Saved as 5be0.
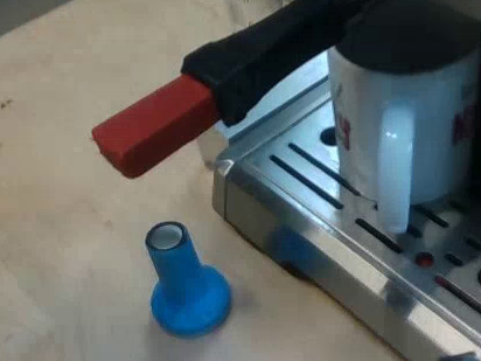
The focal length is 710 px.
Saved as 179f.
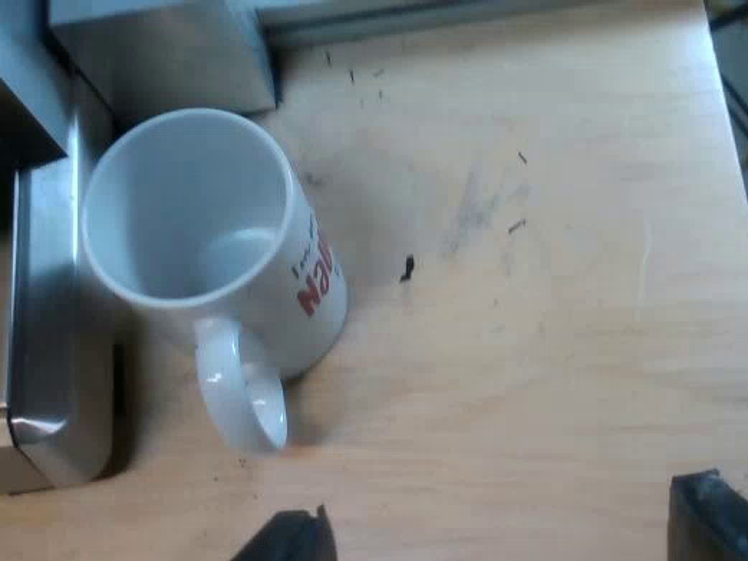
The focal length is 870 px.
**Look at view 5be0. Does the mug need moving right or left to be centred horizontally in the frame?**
Left

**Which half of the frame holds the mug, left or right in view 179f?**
Left

